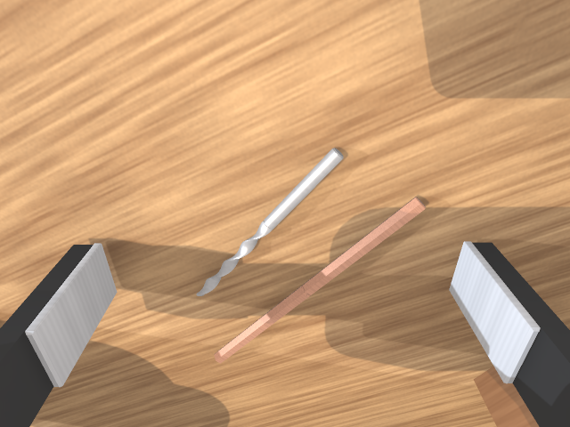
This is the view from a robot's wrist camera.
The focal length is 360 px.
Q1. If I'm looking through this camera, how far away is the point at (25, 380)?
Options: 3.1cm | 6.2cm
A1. 6.2cm

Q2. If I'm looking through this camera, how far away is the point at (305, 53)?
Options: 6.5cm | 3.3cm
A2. 6.5cm

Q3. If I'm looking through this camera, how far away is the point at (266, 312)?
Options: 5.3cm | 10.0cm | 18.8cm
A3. 10.0cm

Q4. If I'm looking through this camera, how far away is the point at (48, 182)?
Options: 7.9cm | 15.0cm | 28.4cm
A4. 7.9cm

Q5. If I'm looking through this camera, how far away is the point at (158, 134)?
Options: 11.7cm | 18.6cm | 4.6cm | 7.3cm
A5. 7.3cm

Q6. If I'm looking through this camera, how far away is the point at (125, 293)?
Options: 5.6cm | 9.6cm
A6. 9.6cm

